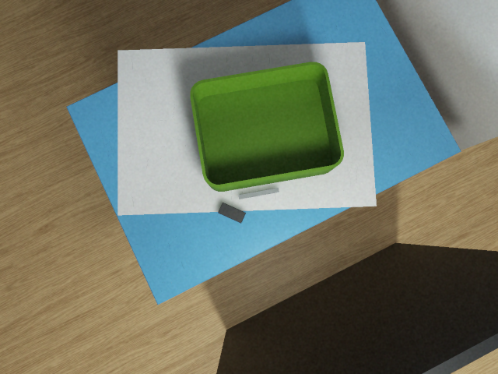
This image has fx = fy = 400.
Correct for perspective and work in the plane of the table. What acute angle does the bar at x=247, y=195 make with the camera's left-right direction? 10°.
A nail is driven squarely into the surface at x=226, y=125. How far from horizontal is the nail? 90°.
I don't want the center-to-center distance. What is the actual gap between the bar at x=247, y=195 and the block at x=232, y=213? 22 mm.
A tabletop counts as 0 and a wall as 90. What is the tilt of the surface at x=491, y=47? 90°.
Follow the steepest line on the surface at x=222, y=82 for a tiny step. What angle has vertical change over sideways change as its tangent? 89°.
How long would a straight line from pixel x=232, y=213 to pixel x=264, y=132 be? 205 mm.
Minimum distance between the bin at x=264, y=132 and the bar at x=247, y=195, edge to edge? 14 mm.
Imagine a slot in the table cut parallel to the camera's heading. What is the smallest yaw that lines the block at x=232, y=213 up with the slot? 66°.
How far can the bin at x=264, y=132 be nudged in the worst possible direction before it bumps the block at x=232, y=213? 26 mm.
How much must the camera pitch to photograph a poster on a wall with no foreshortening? 84°.
